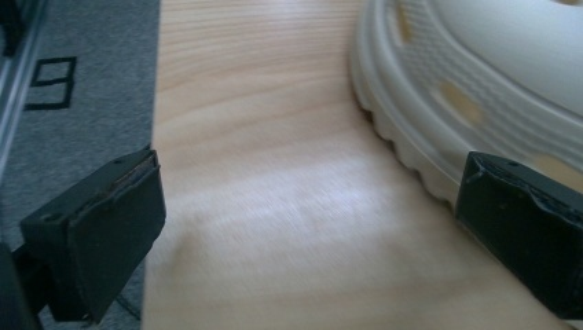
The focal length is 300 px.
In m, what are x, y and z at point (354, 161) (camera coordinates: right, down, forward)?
(0.027, -0.002, 0.127)

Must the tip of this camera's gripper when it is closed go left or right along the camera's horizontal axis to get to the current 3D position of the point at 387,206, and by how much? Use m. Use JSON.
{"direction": "right", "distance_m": 0.034}

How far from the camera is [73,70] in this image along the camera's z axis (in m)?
0.758

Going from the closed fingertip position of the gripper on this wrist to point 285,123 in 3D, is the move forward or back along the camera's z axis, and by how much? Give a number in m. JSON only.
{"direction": "forward", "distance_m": 0.025}

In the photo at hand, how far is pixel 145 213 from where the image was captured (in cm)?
7.9

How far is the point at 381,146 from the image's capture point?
0.434 ft

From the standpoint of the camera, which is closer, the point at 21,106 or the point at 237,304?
the point at 237,304

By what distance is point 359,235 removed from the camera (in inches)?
4.50

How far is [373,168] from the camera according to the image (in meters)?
0.127

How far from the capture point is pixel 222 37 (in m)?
0.150

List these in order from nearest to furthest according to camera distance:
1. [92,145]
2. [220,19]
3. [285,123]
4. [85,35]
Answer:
[285,123] → [220,19] → [92,145] → [85,35]

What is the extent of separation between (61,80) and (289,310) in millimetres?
903

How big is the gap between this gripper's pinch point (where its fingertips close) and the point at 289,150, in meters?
0.020

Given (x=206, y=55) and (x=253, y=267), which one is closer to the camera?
(x=253, y=267)

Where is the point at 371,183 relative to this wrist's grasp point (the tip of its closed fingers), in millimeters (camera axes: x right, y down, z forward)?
(29, 12, 16)

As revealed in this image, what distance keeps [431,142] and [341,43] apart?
0.080 meters

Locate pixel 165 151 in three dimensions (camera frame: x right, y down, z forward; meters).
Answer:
(-0.052, -0.006, 0.123)

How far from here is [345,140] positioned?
13.1cm

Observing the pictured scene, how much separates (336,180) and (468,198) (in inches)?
2.02

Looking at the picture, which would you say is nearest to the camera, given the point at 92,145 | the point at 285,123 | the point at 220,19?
the point at 285,123

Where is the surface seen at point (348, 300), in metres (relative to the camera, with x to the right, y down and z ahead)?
(0.020, 0.048, 0.105)

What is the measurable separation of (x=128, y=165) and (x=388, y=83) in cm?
9.4

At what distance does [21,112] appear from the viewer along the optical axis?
70.2cm

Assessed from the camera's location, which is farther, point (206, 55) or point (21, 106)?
point (21, 106)

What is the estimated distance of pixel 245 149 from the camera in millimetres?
126

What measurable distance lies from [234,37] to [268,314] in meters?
0.128

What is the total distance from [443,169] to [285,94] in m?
0.075
